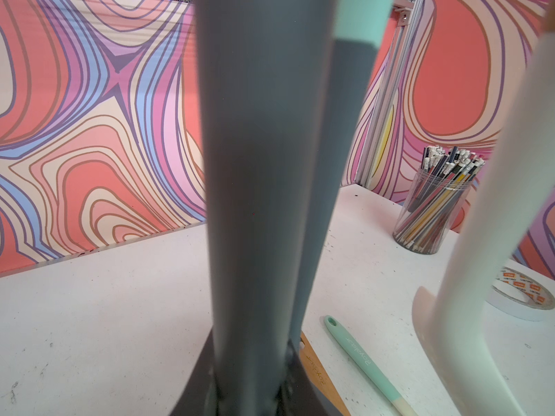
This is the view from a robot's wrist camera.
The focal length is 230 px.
Move the end effector until it points at the mint-green handle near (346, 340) — how far in each direction, sideways and vertical?
Answer:
Right 0.135 metres; down 0.202 metres.
How much farther forward along the tool axis is the mint-green handle than the fingertips?
Answer:
0.137 metres.
